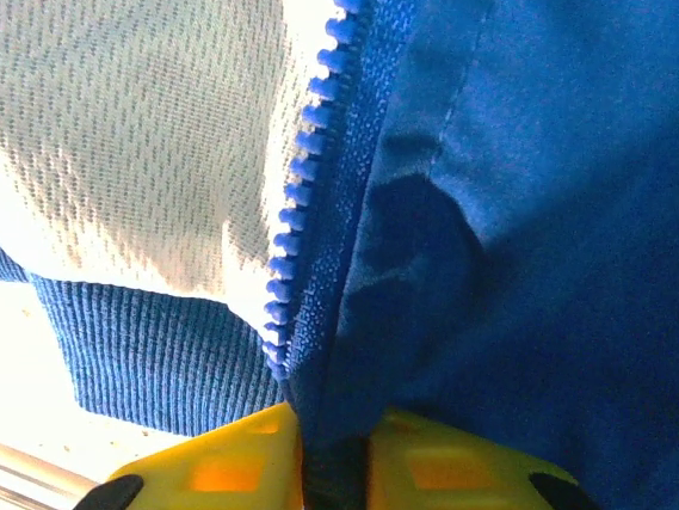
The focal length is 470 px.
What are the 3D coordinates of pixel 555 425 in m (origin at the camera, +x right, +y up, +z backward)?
(0.041, -0.032, -0.089)

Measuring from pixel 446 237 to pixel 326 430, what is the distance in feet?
0.122

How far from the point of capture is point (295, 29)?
0.238 ft

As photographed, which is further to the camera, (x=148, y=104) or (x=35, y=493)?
(x=35, y=493)

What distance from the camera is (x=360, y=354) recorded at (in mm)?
75

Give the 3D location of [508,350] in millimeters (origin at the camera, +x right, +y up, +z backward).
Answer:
(30, -17, -84)

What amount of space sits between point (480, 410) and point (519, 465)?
0.071ft

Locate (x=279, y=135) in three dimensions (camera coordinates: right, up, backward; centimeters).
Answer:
(-1.0, 2.0, -7.7)

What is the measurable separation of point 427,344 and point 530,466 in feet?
0.079

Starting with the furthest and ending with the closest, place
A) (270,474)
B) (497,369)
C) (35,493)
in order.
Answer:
(35,493) → (497,369) → (270,474)

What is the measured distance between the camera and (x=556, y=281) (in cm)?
8.0

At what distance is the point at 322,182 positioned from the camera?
6.9 centimetres

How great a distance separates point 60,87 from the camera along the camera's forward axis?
0.246 feet

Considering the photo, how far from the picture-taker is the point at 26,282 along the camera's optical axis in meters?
0.126

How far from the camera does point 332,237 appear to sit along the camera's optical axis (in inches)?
2.78

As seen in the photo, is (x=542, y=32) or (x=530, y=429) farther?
(x=530, y=429)

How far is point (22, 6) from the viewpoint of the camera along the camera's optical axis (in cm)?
7.2

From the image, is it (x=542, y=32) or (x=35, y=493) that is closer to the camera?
(x=542, y=32)

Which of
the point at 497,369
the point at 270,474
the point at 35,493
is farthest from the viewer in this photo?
the point at 35,493

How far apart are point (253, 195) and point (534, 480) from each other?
60mm

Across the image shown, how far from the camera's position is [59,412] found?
15.2cm

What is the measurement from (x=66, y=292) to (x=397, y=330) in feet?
0.232

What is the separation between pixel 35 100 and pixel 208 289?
0.141 ft
